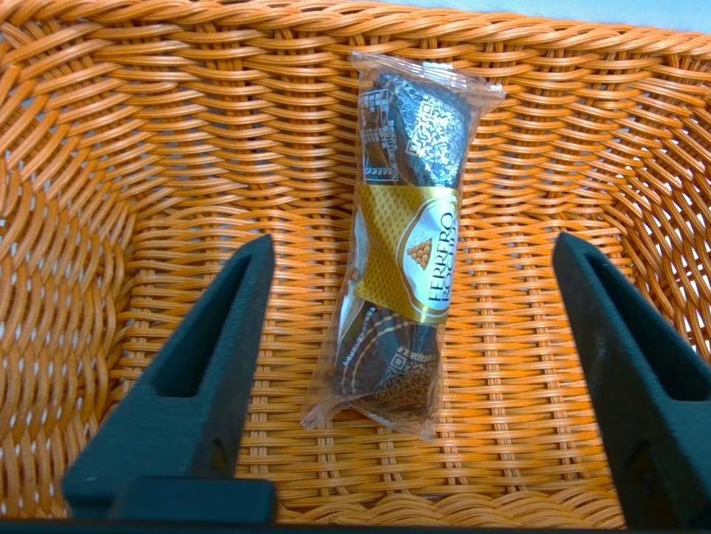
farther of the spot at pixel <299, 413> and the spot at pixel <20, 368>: spot at pixel <299, 413>
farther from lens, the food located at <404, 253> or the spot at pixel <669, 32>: spot at pixel <669, 32>
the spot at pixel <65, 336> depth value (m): 0.162
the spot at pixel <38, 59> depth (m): 0.153
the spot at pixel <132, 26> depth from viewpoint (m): 0.157
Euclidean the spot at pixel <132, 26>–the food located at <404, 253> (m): 0.114
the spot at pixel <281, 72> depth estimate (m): 0.170
